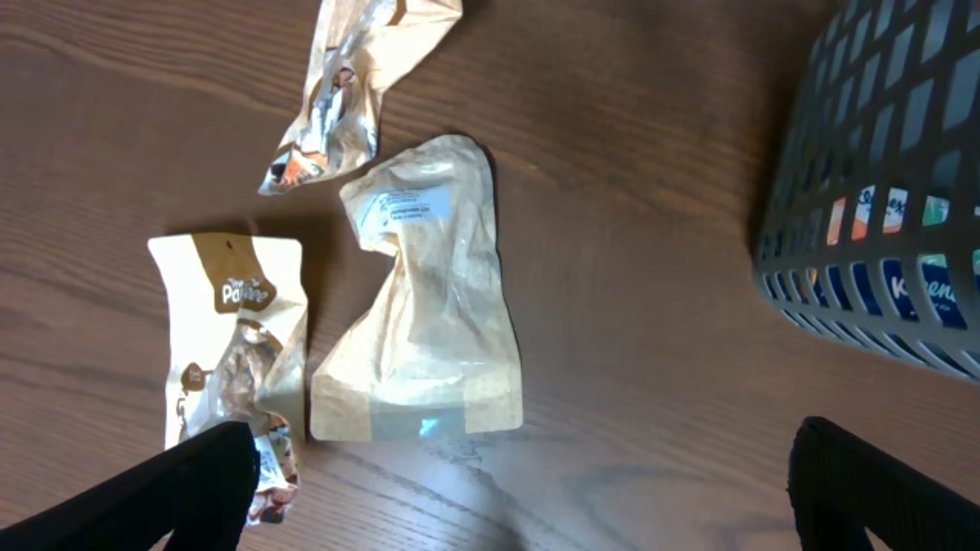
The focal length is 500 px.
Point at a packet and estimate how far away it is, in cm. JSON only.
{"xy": [417, 377], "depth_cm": 35.8}
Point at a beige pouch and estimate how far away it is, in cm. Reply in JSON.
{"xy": [375, 35], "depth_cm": 35.1}
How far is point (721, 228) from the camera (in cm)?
37.7
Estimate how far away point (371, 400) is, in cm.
35.6
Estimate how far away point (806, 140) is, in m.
0.308
